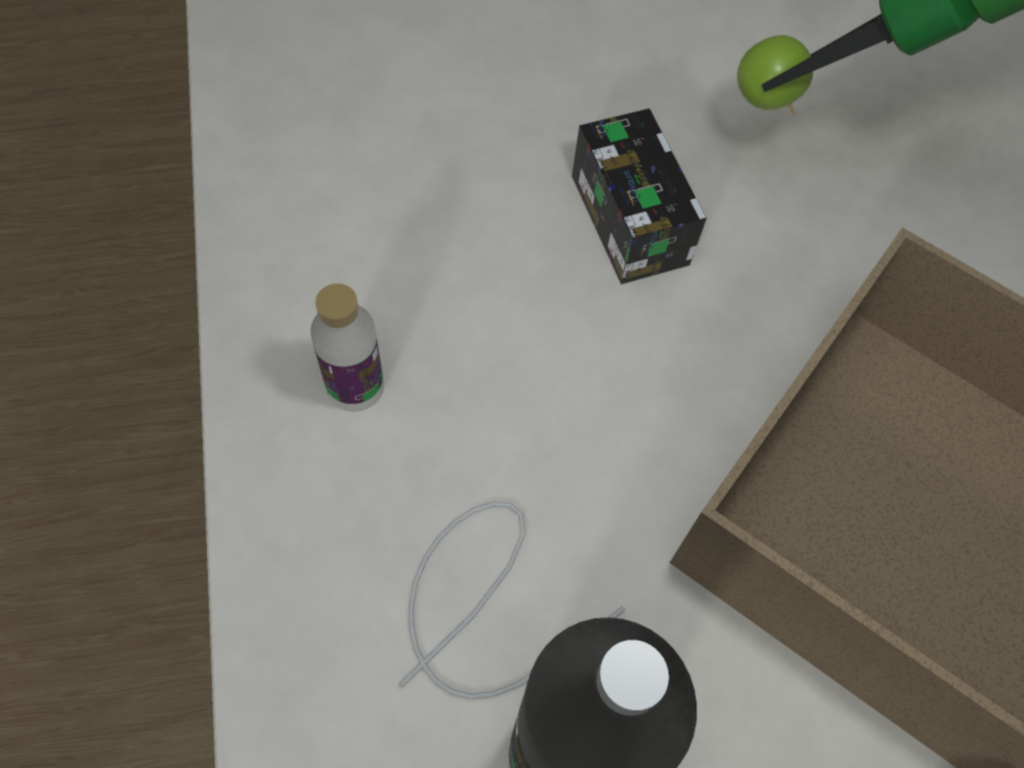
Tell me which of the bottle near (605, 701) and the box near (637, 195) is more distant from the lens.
The box, by depth.
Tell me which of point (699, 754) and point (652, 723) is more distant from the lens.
Point (699, 754), by depth.
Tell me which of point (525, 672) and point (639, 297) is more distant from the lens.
Point (639, 297), by depth.
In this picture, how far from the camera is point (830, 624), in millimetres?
Roughly 678 millimetres.
